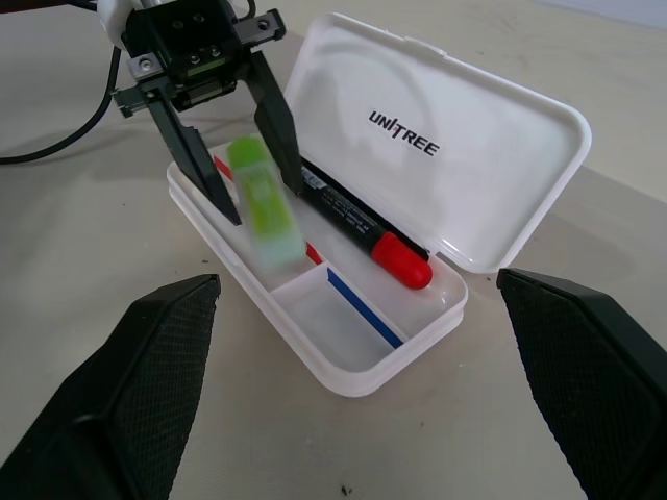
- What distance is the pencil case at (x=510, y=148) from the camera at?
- About 190 millimetres.
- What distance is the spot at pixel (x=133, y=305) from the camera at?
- About 74 millimetres.
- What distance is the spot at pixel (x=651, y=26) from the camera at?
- About 487 millimetres.
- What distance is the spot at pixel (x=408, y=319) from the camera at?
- About 201 millimetres.
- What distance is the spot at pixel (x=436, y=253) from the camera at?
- About 213 millimetres.
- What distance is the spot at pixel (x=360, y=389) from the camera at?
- About 167 millimetres.
